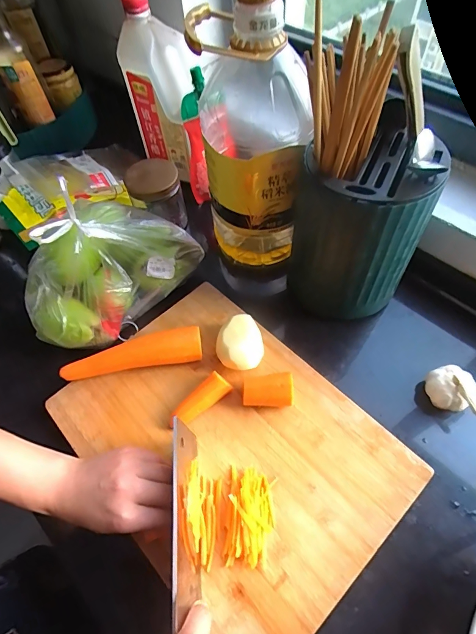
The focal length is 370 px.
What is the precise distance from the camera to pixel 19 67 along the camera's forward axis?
1.909ft

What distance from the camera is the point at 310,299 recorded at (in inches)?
19.06

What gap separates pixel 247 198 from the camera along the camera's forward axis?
47.2 cm

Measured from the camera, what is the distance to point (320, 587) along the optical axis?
0.346 metres

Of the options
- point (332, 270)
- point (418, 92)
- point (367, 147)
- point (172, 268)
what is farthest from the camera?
point (172, 268)

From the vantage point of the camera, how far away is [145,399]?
0.449 m

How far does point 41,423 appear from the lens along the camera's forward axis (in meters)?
0.498

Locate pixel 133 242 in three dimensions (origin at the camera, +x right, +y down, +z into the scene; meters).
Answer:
(-0.132, -0.095, 0.464)

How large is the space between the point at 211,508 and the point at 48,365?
0.968 ft

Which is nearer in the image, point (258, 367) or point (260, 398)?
point (260, 398)

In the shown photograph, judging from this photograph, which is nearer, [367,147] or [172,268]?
[367,147]

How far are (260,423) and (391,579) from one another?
0.648 feet

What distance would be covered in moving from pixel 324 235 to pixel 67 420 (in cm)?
37.2

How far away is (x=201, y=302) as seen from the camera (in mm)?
524

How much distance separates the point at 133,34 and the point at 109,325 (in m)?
0.470

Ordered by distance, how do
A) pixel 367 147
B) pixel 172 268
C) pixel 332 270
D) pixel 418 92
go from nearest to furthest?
pixel 418 92
pixel 367 147
pixel 332 270
pixel 172 268

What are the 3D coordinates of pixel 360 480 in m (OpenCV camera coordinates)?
(0.131, 0.175, 0.393)

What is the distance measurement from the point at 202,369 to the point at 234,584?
227 mm

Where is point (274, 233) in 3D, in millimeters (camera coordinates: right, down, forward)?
(52, -119, 520)

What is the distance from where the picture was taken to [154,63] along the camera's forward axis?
0.545m

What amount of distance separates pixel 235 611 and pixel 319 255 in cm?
37.4

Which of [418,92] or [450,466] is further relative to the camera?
[450,466]

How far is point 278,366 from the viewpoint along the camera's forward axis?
46.8cm
